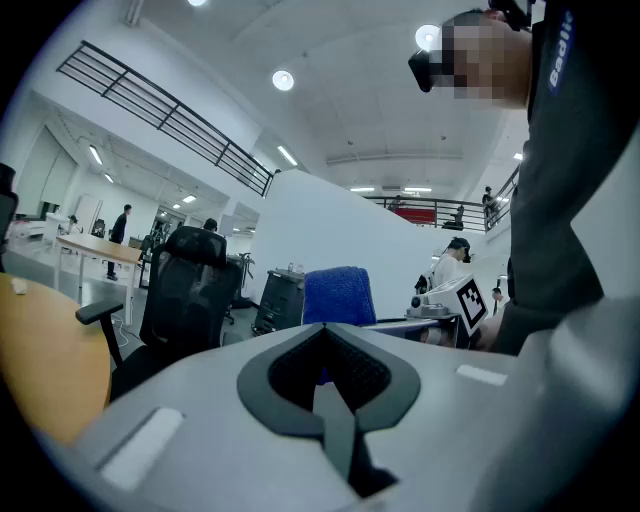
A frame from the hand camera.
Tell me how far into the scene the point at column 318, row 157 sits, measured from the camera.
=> 563.9 cm.
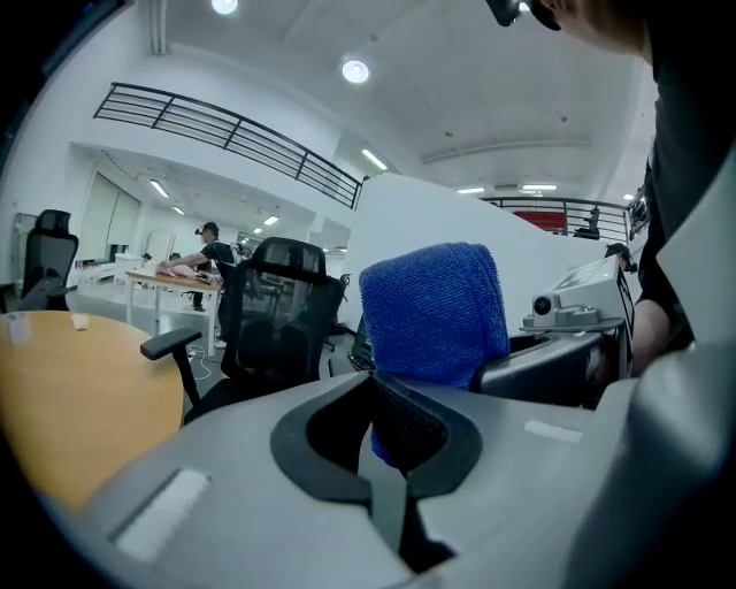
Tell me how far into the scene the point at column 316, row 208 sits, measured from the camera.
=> 344.6 cm.
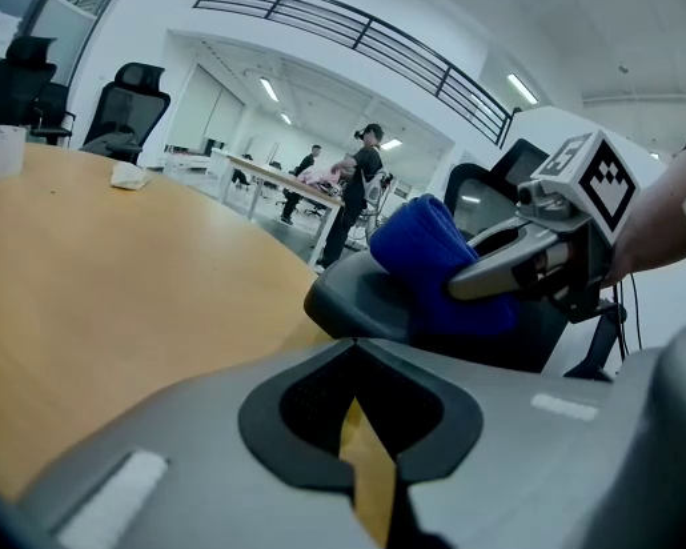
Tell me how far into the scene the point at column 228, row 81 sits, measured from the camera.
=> 320.8 cm.
